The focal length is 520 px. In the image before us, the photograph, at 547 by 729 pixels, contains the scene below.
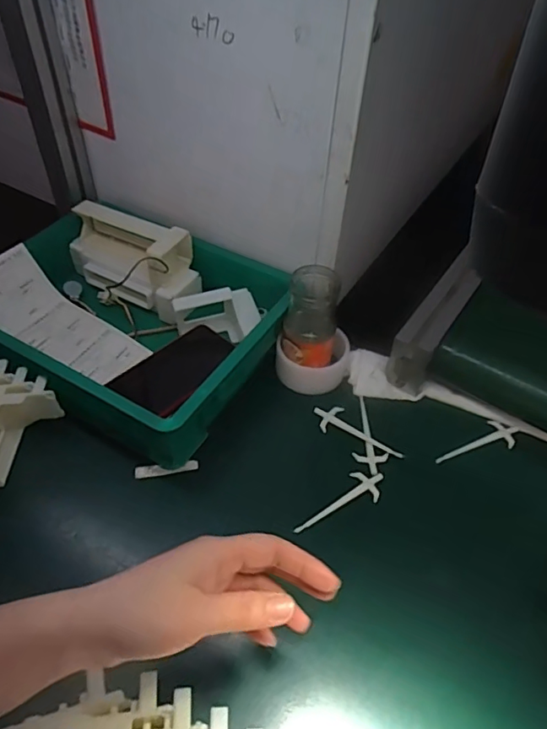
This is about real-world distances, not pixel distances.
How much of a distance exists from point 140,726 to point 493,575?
1.079 feet

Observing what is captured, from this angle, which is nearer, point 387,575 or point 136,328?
point 387,575

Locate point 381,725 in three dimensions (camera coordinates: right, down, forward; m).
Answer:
(0.079, 0.267, 0.386)

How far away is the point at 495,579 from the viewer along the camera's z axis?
19.06 inches

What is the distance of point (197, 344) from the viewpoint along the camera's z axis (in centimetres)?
70.1

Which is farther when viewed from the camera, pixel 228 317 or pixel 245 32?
pixel 228 317

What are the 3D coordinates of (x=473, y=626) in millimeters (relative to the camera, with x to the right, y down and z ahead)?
(178, 233, 465)

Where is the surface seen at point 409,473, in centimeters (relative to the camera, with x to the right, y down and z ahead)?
(13.9, 11.2, 53.3)

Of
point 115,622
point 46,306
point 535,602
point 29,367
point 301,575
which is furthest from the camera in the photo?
point 46,306

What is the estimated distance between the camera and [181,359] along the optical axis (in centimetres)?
69.8

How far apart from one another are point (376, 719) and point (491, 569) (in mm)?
176

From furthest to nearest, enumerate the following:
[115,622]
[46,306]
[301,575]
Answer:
[46,306]
[301,575]
[115,622]

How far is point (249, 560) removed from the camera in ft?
1.043

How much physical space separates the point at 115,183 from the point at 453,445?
1.808ft

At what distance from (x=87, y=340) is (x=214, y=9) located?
372 mm

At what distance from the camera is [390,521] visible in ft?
1.665

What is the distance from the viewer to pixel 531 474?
541mm

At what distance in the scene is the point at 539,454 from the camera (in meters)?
0.557

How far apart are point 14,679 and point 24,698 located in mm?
16

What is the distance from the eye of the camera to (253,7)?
1.526 ft

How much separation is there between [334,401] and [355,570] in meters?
0.189

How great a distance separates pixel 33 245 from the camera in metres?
0.649

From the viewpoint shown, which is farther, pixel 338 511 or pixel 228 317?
pixel 228 317
